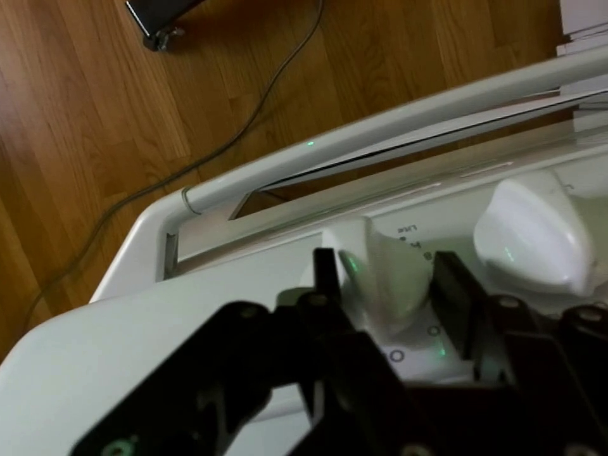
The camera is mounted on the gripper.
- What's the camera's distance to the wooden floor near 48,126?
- 104.4 cm
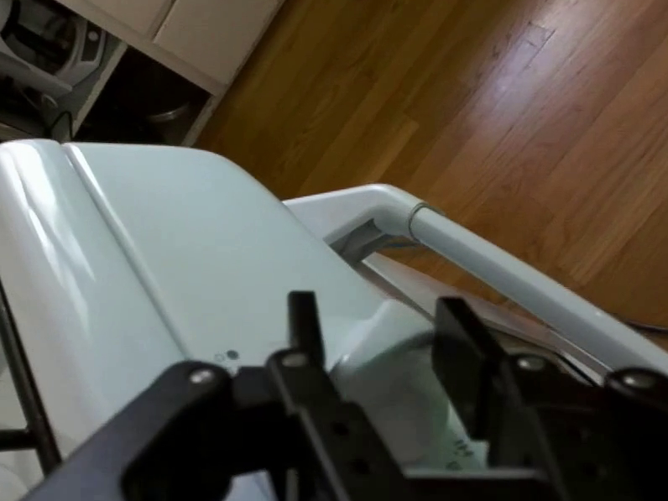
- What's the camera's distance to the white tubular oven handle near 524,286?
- 26.0 cm
